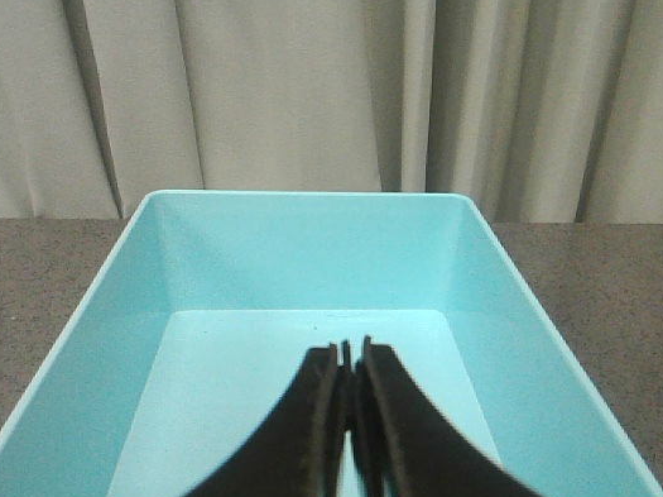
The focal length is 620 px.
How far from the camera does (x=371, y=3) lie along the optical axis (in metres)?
0.59

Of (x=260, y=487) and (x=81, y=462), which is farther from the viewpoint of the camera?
(x=81, y=462)

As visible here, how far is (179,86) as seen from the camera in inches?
23.31

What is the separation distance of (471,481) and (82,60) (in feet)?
2.02

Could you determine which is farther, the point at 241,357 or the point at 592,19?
the point at 592,19

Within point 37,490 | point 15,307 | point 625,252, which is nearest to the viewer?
point 37,490

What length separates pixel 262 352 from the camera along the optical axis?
1.481 ft

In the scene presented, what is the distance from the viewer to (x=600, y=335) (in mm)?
488

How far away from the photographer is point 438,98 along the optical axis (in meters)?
0.64

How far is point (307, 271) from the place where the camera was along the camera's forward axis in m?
0.49

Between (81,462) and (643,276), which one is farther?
(643,276)

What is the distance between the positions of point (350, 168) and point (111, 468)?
0.38 metres

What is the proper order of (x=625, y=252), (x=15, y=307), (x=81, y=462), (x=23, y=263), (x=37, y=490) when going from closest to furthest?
1. (x=37, y=490)
2. (x=81, y=462)
3. (x=15, y=307)
4. (x=23, y=263)
5. (x=625, y=252)

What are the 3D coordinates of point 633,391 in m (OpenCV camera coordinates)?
(0.209, 0.099, 0.428)

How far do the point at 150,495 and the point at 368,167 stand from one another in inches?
15.51

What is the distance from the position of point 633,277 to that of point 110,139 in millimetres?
513

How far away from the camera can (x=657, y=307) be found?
20.75 inches

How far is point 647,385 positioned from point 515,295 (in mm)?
157

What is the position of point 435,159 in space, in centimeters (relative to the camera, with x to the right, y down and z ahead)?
(11.3, -9.7, 67.2)

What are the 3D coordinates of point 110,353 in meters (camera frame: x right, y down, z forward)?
(-0.123, 0.058, 0.351)

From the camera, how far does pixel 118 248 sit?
376 mm

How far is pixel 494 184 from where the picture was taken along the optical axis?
2.279 ft

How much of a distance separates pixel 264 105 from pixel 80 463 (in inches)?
15.63
